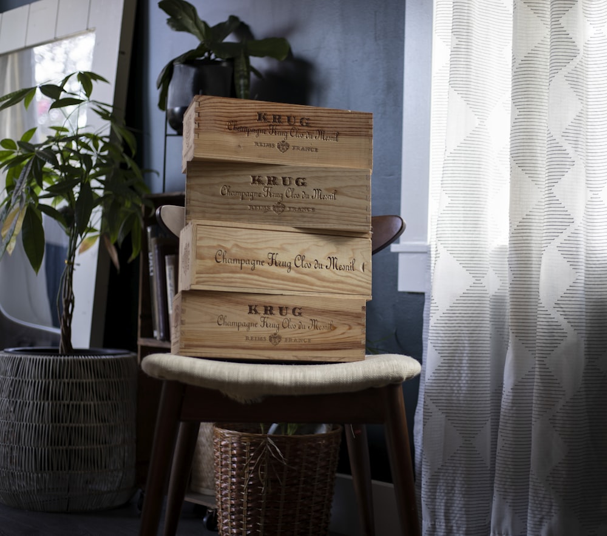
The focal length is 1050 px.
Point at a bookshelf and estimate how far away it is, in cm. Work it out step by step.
Pixel: (149, 347)
Opposite edges: (141, 485), (156, 194)
Size in the image = √((156 - 141)² + (485 - 194)²) = 291 px
Physical size ≈ 72.3 cm
Distance = focal length × physical size / size in the image = 1050 × 72.3 / 291 = 260.9 cm
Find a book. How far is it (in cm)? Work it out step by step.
Pixel: (152, 278)
Opposite edges: (149, 225), (155, 338)
Size in the image = √((155 - 149)² + (338 - 225)²) = 113 px
Physical size ≈ 27.9 cm
Distance = focal length × physical size / size in the image = 1050 × 27.9 / 113 = 259.2 cm
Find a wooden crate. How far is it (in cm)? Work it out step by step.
Pixel: (267, 326)
Opposite edges: (173, 323), (364, 330)
Size in the image = √((364 - 173)² + (330 - 323)²) = 191 px
Physical size ≈ 34.7 cm
Distance = focal length × physical size / size in the image = 1050 × 34.7 / 191 = 190.8 cm
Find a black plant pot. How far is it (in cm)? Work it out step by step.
Pixel: (196, 85)
Opposite edges: (166, 109), (231, 61)
Size in the image = √((231 - 166)² + (109 - 61)²) = 81 px
Physical size ≈ 19.3 cm
Distance = focal length × physical size / size in the image = 1050 × 19.3 / 81 = 250.2 cm
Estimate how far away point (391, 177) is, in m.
2.38
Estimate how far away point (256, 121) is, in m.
1.91
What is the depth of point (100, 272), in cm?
284.6
